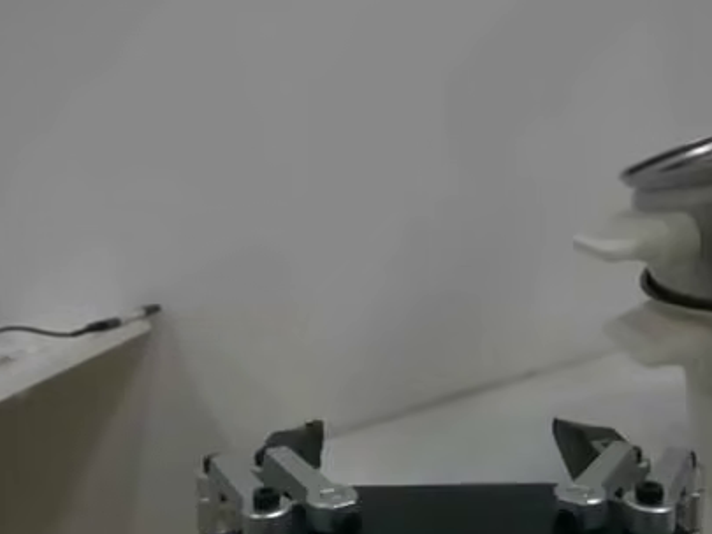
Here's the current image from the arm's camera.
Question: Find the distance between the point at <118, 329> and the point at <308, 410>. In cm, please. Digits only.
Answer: 23.8

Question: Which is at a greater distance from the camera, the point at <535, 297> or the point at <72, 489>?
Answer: point at <72, 489>

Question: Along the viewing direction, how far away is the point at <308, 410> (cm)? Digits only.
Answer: 71.8

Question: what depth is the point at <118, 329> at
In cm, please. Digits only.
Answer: 67.4

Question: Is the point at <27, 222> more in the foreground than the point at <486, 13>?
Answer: no

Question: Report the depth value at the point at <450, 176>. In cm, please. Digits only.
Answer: 65.7

